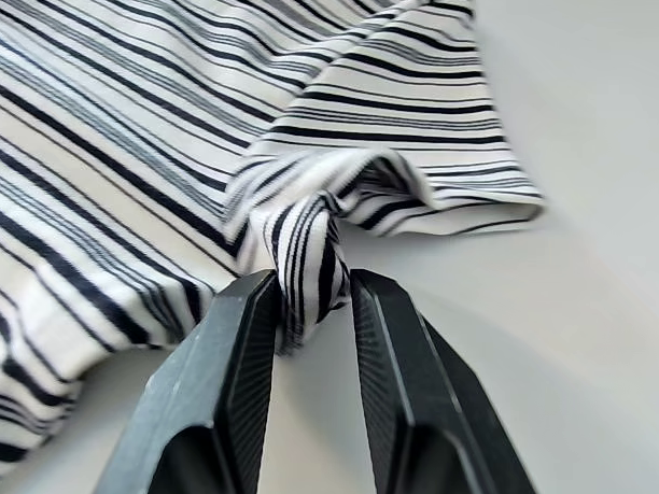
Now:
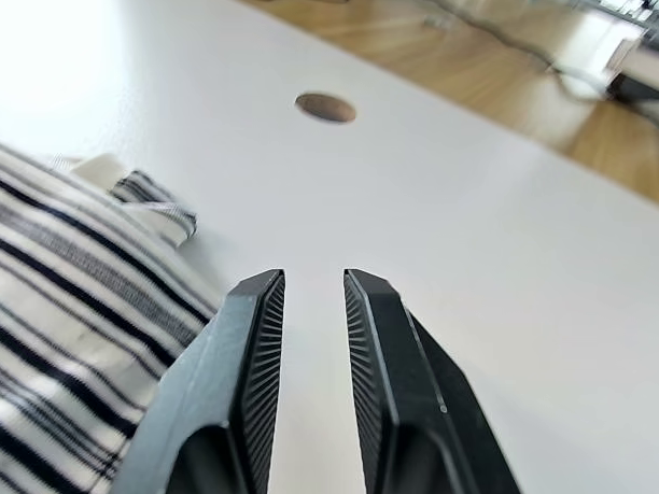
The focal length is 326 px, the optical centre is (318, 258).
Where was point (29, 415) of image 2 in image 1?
moved
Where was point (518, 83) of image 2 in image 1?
out of view
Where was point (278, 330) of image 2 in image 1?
on the gripper
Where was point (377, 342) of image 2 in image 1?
on the gripper
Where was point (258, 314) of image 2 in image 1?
on the gripper
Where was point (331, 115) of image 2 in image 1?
out of view
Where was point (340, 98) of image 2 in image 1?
out of view
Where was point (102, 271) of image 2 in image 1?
moved
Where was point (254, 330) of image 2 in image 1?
on the gripper
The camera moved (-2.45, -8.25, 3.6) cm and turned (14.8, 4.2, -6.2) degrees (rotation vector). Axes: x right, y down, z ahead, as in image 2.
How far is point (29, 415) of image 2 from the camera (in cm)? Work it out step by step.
Same point in image 1: it moved, so can't triangulate
Estimated depth ≈ 9.4 cm
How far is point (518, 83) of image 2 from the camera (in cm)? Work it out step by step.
Same point in image 1: out of view, so can't triangulate
Estimated depth ≈ 45.6 cm
